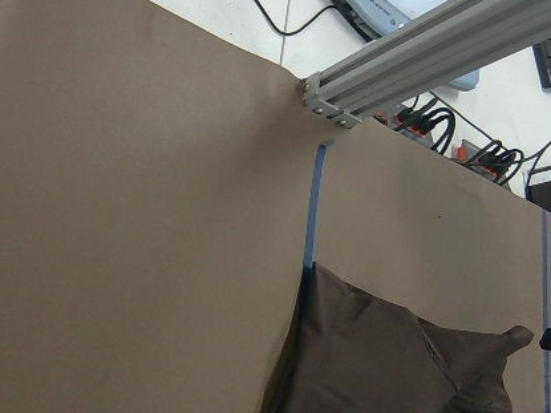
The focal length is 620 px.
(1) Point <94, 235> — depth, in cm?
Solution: 46.0 centimeters
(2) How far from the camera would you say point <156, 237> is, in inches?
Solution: 19.3 inches
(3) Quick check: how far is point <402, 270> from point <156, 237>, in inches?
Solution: 11.4 inches
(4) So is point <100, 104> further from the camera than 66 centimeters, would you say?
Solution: no
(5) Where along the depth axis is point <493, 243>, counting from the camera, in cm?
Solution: 77.3 centimeters
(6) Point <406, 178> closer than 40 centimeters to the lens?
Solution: no
